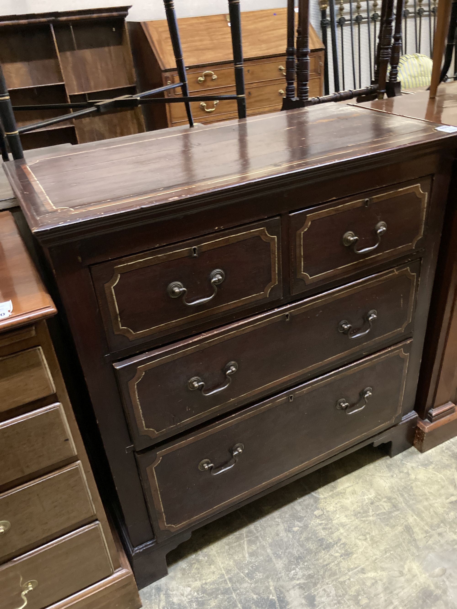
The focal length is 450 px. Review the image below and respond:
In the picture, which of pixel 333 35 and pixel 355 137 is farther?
pixel 333 35

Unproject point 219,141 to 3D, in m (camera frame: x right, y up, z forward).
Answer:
(-0.02, 0.38, 1.07)

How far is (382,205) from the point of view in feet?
3.15

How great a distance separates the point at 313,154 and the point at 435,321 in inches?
24.5

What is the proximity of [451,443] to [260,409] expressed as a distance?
78 centimetres

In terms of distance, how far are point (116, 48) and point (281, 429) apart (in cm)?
307

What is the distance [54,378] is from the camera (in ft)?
2.43

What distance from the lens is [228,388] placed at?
983 mm

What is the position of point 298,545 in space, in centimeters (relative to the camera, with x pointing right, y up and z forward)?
(18, -63, 119)

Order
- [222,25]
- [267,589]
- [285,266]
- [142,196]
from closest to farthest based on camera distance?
[142,196]
[285,266]
[267,589]
[222,25]

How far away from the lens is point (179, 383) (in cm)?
91

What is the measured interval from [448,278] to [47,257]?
0.95 metres

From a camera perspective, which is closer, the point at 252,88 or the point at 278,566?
the point at 278,566

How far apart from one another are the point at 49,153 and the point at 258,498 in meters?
1.09

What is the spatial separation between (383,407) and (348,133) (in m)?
0.74

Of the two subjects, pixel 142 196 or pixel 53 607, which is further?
pixel 53 607

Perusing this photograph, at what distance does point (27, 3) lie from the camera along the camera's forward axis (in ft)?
9.66

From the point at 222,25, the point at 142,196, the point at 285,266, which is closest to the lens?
the point at 142,196

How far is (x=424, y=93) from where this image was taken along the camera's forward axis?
1.41 meters

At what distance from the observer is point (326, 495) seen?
1.31 m

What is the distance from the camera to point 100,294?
759 mm

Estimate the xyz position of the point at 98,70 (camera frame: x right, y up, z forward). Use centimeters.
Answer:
(-90, 163, 316)

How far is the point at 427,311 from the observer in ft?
3.93
